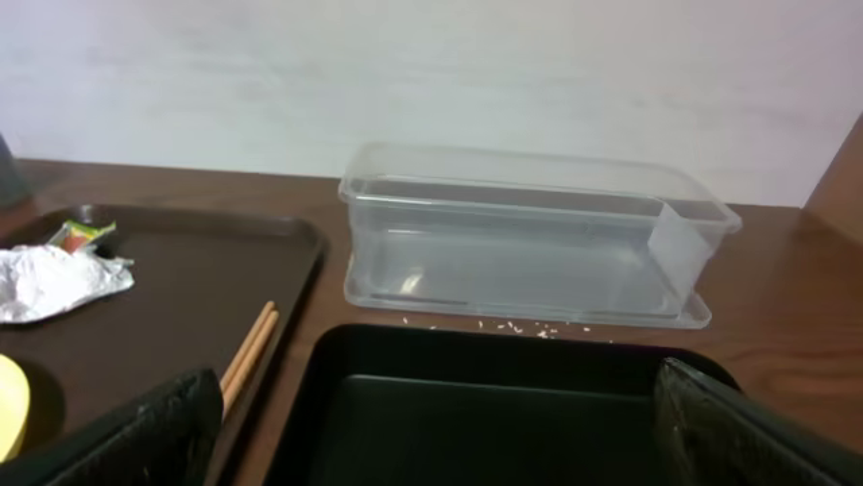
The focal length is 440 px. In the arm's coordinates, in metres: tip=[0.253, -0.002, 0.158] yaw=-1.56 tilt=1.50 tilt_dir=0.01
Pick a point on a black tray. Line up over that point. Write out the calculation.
Black tray: at (513, 404)
Spot straight below the gripper: below the image
Error right in the image: about 0.065 m
Error up in the image: about 0.142 m
Image right, in the arm's axes = (cos(yaw), sin(yaw)) = (cos(-1.56), sin(-1.56)) = (0.011, -1.000)
Image up, in the arm's axes = (-sin(yaw), cos(yaw)) = (1.000, 0.011)
Move = error right * image right + error up * image up = 0.065 * (0.011, -1.000) + 0.142 * (1.000, 0.011) = (0.143, -0.063) m
New position = tip + move = (0.253, -0.002) + (0.143, -0.063) = (0.396, -0.065) m
Length of the move = sqrt(0.143^2 + (-0.063)^2) = 0.156 m
Already lined up (within 0.02 m)? 0.156 >= 0.02, so no
